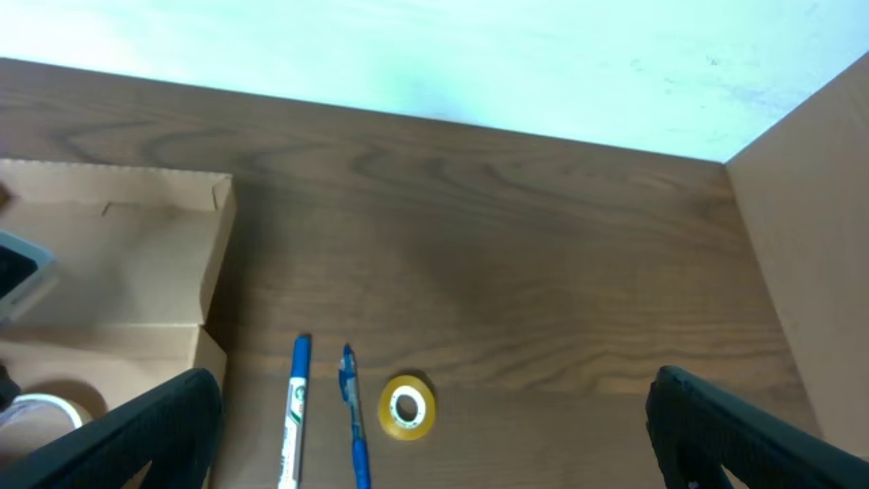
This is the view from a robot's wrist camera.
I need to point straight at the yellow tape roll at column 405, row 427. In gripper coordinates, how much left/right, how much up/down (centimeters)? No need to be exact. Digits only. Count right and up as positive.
[-3, -25]

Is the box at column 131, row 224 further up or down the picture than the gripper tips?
up

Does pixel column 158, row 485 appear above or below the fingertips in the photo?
below

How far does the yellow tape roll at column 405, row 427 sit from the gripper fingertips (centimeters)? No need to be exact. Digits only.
34

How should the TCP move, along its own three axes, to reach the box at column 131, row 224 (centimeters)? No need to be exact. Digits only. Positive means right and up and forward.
[-27, -8, 29]

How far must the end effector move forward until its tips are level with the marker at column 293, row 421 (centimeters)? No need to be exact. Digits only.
22

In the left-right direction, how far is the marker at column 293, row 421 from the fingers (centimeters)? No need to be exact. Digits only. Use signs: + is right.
-12

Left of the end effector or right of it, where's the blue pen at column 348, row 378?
left

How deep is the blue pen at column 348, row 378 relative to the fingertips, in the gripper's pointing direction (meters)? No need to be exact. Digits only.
0.26

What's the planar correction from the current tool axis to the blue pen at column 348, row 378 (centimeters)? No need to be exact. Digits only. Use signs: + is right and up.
[-8, -23]

